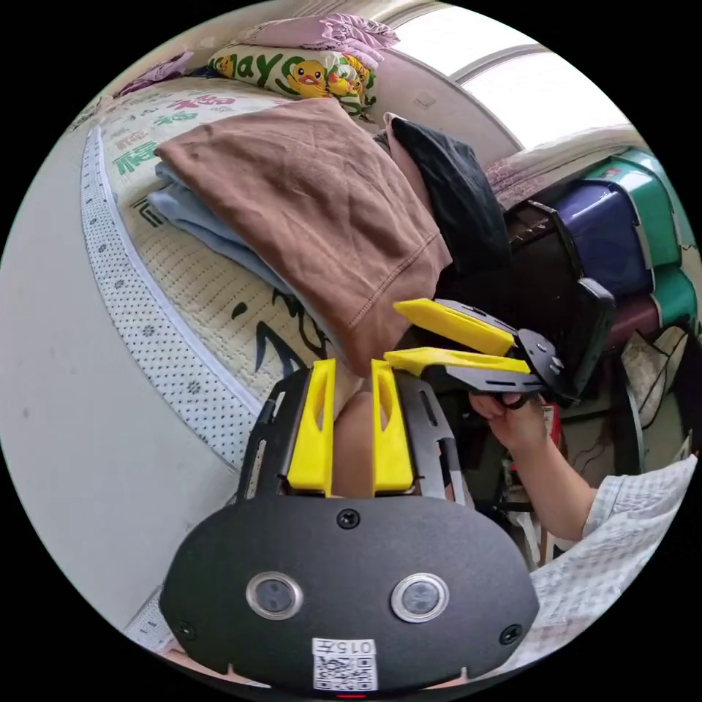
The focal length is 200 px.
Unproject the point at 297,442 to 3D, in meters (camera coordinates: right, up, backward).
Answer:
(-0.021, -0.032, -0.073)

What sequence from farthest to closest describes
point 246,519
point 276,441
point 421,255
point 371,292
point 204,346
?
point 421,255 → point 371,292 → point 204,346 → point 276,441 → point 246,519

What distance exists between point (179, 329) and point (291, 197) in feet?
0.424

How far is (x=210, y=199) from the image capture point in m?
0.097

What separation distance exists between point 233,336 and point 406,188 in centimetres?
25.5

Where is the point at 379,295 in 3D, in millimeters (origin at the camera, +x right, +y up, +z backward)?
(22, 55, -170)

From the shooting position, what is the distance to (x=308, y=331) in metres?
0.173

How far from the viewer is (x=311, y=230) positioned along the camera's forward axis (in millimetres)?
138

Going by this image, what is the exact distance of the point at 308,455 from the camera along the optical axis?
6.8 cm

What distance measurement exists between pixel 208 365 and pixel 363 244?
15.7cm

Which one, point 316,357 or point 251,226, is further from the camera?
point 316,357

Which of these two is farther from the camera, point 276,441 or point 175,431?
point 175,431

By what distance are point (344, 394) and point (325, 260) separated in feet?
0.382

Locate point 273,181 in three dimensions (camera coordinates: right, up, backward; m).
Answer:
(-0.063, 0.138, -0.116)

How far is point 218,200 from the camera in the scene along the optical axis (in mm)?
99

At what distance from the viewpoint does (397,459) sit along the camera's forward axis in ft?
0.219

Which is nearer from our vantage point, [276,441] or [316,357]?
[276,441]

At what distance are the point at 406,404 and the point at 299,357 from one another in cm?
10.2

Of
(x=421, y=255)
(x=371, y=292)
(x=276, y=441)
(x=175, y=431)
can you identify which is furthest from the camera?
(x=421, y=255)

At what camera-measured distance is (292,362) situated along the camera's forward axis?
157 millimetres

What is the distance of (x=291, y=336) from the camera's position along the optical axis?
0.163 metres

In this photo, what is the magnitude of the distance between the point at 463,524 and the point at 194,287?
205mm

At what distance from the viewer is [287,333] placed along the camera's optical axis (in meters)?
0.161
